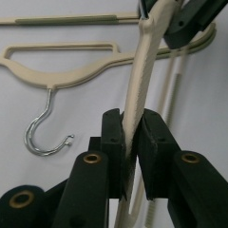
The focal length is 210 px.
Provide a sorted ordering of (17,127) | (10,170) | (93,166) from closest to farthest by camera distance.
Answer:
(93,166) < (10,170) < (17,127)

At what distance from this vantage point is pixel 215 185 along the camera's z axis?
2.25 inches

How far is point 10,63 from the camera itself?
0.26m

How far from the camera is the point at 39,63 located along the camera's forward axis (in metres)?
0.27

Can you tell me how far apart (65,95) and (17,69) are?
0.08 meters

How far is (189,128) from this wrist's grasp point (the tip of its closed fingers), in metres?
0.12

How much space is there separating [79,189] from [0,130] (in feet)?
0.67

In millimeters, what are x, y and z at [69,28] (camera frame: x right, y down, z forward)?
(-64, -122, 294)

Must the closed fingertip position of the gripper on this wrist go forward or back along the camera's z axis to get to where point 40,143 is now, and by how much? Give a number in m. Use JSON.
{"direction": "forward", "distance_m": 0.100}

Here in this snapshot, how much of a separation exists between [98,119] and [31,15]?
21.2 centimetres

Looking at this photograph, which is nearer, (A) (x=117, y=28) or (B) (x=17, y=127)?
(B) (x=17, y=127)

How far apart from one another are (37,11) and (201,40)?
0.801 ft

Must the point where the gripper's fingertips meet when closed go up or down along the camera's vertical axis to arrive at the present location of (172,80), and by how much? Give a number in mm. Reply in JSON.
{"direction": "up", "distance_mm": 47}

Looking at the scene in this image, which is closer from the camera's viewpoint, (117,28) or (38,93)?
(38,93)

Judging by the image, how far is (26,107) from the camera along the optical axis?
0.770ft

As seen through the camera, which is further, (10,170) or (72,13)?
(72,13)

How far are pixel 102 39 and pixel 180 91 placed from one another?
12.6 cm

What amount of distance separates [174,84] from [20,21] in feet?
0.78

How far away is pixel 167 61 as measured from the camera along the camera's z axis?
0.839ft

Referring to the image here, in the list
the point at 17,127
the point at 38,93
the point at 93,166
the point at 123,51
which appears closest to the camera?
the point at 93,166

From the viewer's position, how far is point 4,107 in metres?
0.24

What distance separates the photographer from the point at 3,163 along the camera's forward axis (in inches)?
8.05

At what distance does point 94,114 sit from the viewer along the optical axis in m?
0.23

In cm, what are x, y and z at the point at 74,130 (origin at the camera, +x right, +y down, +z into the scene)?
(-4.2, 1.8, 21.8)

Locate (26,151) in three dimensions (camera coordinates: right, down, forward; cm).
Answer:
(-9.0, 3.9, 21.0)

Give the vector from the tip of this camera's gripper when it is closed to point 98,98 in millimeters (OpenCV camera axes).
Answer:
(-25, -25, 122)

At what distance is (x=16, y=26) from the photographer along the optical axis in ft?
0.99
